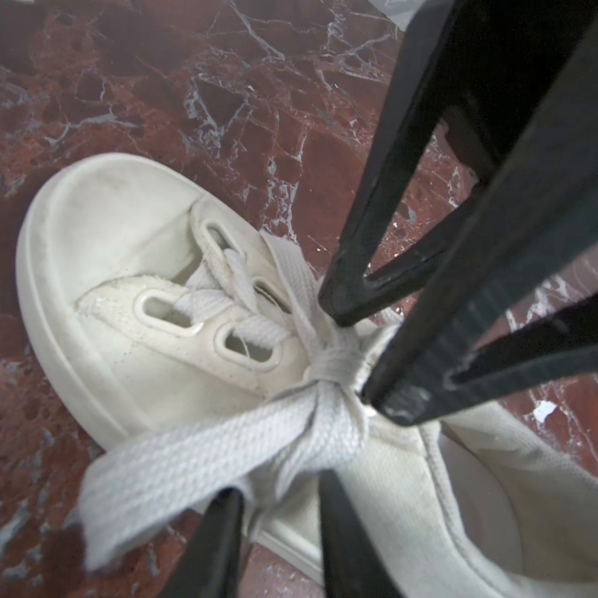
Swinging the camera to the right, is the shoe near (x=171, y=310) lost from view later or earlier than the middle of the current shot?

Earlier.

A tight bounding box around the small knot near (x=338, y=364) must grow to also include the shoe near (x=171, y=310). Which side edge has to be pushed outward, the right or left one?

Left.

